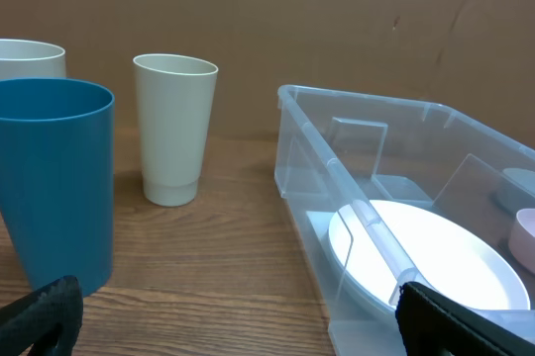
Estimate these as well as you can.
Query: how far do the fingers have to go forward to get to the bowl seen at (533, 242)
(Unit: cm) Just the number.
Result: 20.7
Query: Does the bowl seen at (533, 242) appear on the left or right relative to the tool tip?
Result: right
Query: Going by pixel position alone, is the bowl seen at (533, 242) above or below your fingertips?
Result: above
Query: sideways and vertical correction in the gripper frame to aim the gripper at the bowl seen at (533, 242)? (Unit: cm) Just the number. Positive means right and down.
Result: [31.2, 14.0]
